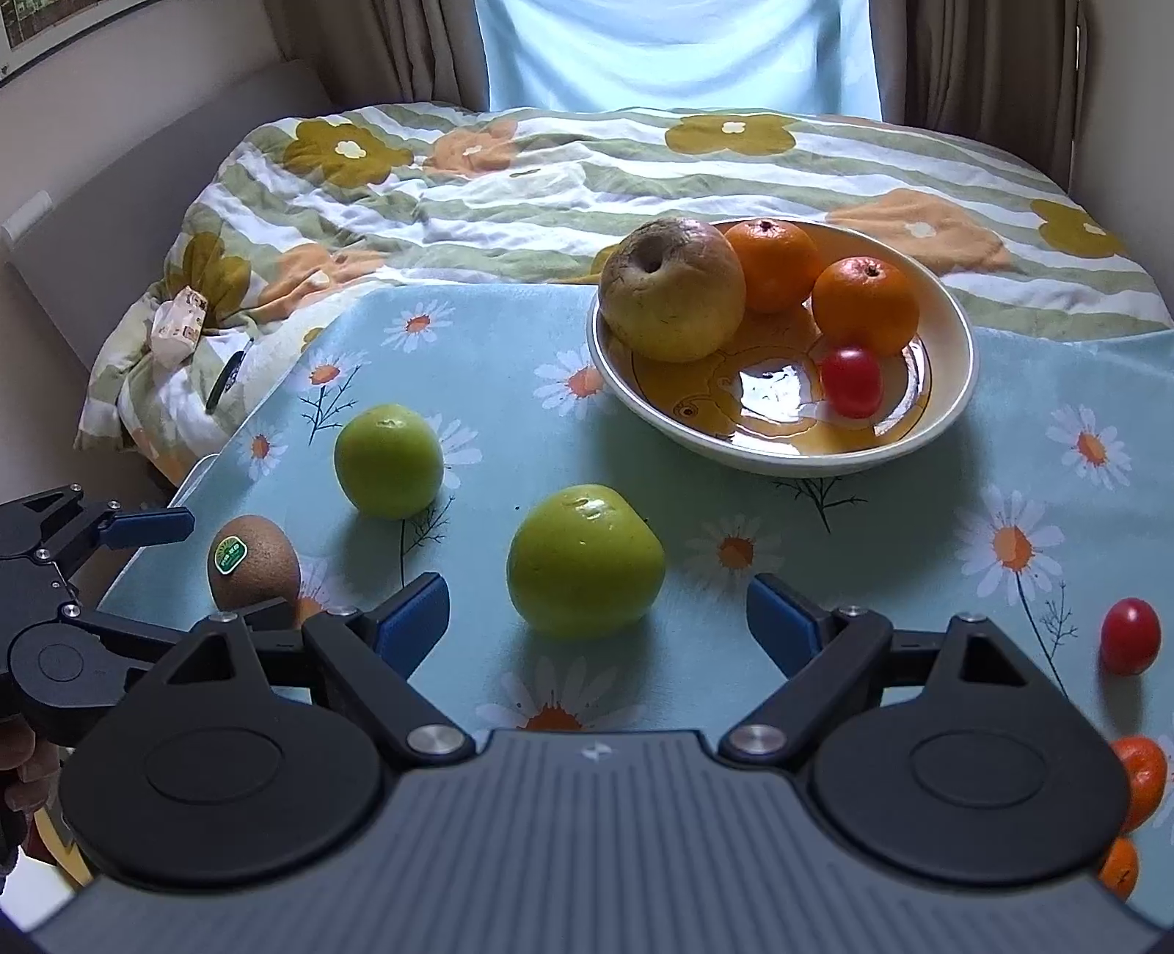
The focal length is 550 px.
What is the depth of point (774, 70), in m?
1.171
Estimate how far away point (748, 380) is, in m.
0.266
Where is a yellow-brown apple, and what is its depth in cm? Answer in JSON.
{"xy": [672, 288], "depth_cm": 23.1}
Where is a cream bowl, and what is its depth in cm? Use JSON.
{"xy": [947, 412], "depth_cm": 19.7}
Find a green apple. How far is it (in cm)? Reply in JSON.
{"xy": [585, 560], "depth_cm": 17.6}
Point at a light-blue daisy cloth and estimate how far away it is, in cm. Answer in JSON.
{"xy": [1028, 470], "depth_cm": 20.6}
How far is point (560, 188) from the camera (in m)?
0.895
